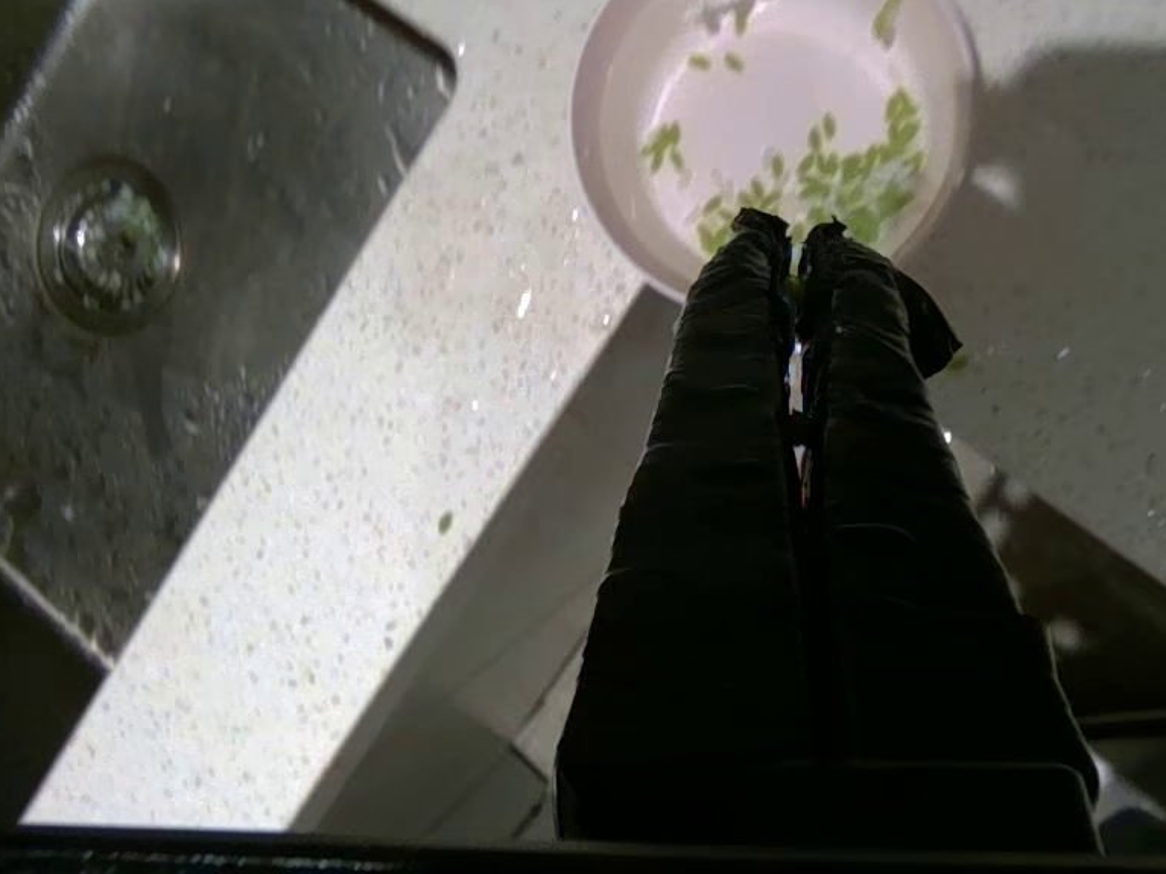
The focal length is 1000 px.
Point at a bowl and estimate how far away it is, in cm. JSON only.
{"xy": [777, 66], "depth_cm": 33.4}
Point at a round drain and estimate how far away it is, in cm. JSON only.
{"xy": [108, 237], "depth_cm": 66.0}
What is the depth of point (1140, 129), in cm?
31.2
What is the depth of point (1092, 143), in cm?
31.6
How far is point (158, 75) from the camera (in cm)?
64.3
